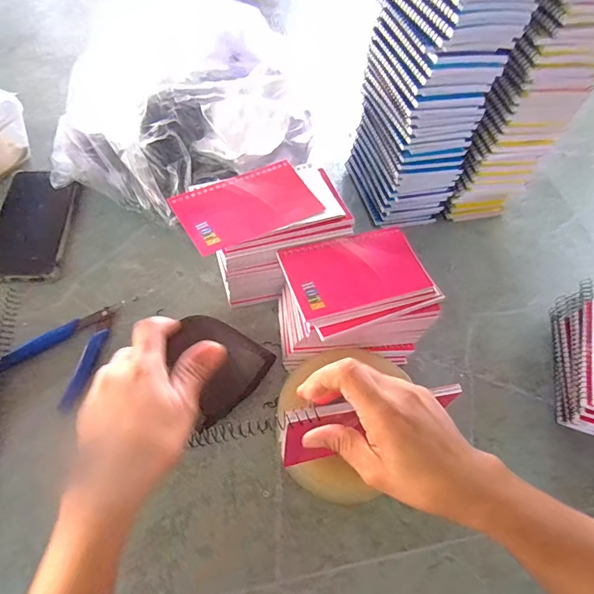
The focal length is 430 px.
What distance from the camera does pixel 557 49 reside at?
436 mm

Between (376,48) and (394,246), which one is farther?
(376,48)

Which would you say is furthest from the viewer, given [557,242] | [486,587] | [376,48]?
[557,242]

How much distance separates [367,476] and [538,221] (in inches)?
21.06

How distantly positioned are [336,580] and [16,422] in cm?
31.3

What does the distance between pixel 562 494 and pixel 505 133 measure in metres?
0.399

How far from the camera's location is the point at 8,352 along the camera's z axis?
0.422 metres

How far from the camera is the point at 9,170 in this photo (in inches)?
23.52

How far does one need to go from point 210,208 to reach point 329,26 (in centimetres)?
71.6

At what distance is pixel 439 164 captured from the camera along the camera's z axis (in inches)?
21.11

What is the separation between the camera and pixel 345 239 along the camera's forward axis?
43.0 cm

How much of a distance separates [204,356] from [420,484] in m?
0.169

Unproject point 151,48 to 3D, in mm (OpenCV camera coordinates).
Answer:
(-200, -342, 626)

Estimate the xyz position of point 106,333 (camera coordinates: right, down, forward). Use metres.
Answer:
(-0.196, 0.038, 0.454)

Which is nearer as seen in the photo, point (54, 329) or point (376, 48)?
point (54, 329)

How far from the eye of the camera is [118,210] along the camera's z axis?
0.560 metres

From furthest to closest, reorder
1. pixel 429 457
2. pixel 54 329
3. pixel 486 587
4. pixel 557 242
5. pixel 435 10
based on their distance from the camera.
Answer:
pixel 557 242 > pixel 54 329 > pixel 435 10 > pixel 486 587 > pixel 429 457

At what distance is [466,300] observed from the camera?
0.534 metres

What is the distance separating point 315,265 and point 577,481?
0.340m

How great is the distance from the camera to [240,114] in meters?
0.521

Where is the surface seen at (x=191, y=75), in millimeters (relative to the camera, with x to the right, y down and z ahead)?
(-136, -284, 582)

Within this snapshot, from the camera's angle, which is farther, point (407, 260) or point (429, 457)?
point (407, 260)

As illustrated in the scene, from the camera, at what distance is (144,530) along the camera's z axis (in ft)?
1.170
